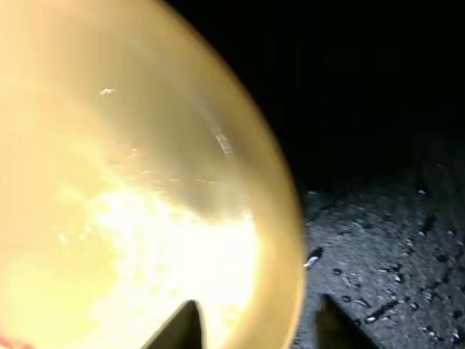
**Suppose the picture is shown in a mirror. Does the yellow plate at pixel x=67, y=197 then appear on the left?**
no

**To fix the centring error on the black tray at pixel x=451, y=164, should the camera be rotated right or left?**
right

